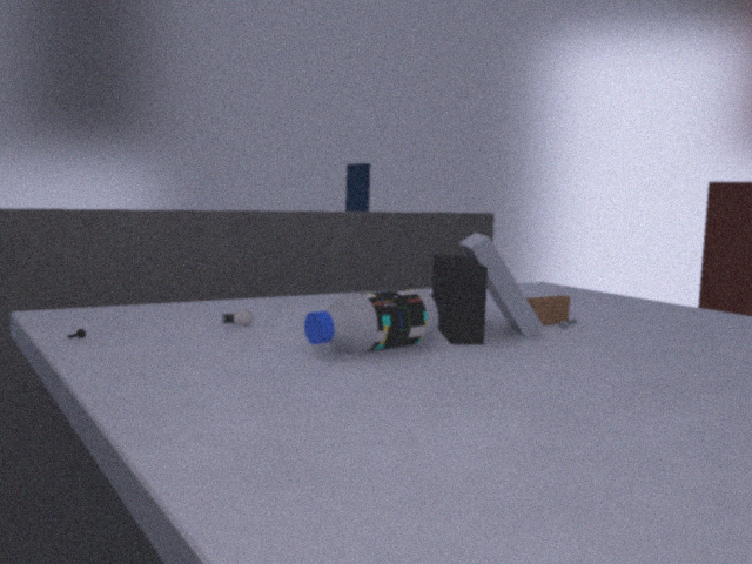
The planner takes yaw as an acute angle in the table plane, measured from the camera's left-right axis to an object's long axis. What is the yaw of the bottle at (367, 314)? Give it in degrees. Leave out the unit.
39
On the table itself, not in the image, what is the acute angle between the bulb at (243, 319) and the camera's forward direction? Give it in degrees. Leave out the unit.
67
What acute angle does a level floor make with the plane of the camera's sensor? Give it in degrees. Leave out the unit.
83
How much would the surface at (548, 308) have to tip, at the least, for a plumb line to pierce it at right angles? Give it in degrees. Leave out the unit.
90
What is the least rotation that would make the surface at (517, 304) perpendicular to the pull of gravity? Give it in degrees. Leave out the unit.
90
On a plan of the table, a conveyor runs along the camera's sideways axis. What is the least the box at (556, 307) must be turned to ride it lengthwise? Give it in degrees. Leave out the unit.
34
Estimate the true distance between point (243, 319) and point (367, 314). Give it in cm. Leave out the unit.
19.1
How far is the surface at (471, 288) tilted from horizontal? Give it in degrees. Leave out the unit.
90
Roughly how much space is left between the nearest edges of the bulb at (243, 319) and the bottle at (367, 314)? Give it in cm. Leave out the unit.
13.4
